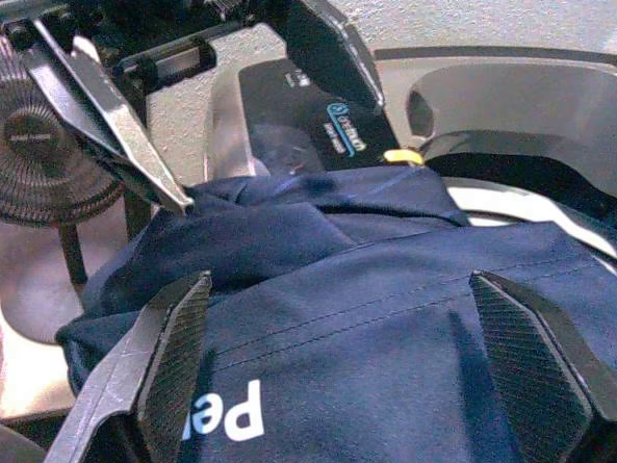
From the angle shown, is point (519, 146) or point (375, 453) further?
point (519, 146)

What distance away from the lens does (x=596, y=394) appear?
0.071 metres

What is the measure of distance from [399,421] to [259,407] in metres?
0.039

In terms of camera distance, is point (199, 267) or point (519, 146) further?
point (519, 146)

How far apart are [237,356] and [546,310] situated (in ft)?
0.280

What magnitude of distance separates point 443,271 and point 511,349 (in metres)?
0.049

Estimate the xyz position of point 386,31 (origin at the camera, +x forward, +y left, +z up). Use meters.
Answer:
(0.493, -0.091, 0.234)

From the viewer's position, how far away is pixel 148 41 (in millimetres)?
152

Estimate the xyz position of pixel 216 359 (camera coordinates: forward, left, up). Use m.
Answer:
(0.130, 0.028, -0.040)

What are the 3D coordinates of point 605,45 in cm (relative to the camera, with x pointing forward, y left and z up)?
(56.4, -39.2, 24.6)

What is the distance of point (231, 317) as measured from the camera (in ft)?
0.453

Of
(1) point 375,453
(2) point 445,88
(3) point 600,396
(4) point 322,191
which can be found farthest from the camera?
(2) point 445,88

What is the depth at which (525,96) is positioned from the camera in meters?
0.355

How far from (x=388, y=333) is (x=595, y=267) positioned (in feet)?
0.226

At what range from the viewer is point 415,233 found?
0.543ft

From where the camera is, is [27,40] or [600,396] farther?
[27,40]

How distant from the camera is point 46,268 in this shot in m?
1.015

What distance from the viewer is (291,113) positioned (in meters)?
0.248

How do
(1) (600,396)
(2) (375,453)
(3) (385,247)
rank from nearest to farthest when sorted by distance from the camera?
(1) (600,396) < (2) (375,453) < (3) (385,247)

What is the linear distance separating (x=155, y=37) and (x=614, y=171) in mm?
406

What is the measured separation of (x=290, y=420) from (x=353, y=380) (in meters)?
0.021

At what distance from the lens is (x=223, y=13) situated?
0.555 ft

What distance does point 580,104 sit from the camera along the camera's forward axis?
36.8 cm
